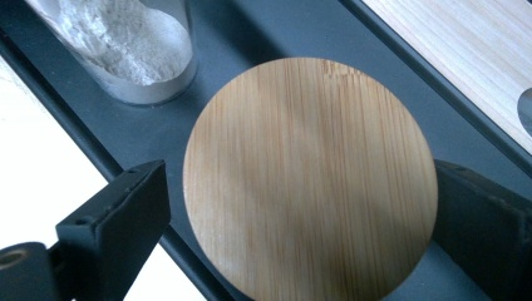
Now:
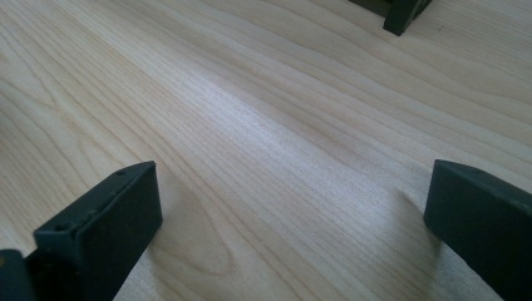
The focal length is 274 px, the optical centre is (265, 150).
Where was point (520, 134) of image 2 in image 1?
out of view
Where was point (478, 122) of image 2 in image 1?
out of view
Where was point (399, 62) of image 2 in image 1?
out of view
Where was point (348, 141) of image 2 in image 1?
out of view
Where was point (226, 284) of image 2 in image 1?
out of view
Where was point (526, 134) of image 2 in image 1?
out of view
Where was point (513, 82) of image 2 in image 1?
out of view
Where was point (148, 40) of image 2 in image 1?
out of view
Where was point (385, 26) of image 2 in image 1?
out of view
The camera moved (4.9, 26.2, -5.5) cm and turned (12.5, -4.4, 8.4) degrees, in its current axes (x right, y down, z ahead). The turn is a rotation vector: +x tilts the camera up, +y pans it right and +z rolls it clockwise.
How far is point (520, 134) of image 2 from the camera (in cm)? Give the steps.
Match in image 1: out of view, so can't triangulate
Estimated depth: about 11.0 cm
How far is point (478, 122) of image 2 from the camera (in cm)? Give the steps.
Match in image 1: out of view, so can't triangulate
Estimated depth: about 11.3 cm
